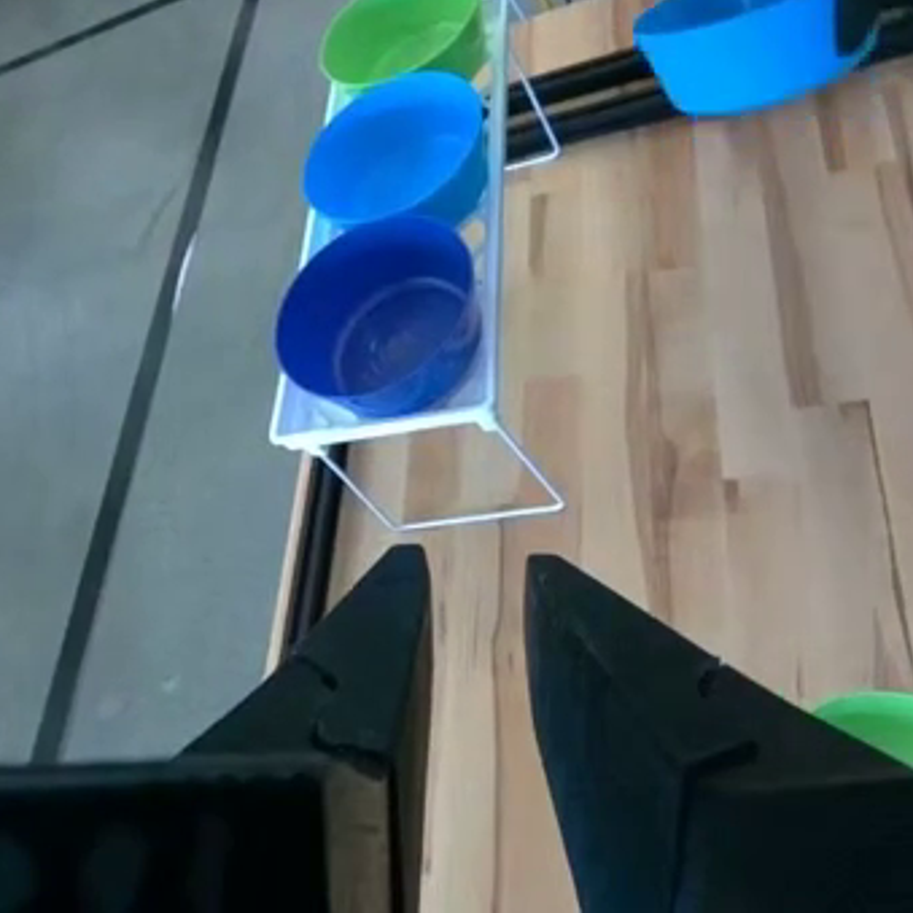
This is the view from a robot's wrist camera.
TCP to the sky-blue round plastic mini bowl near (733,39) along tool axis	13.6 in
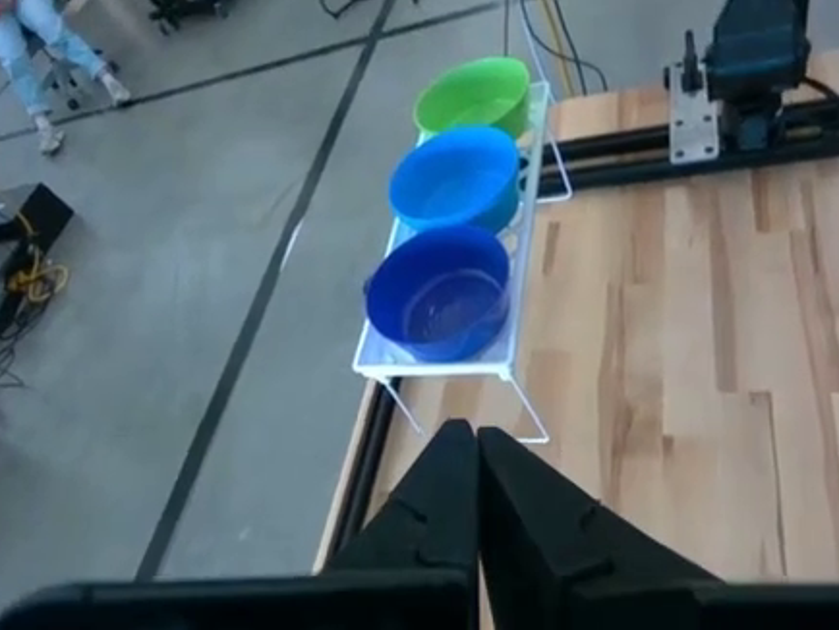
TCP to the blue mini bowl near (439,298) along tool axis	16.7 in
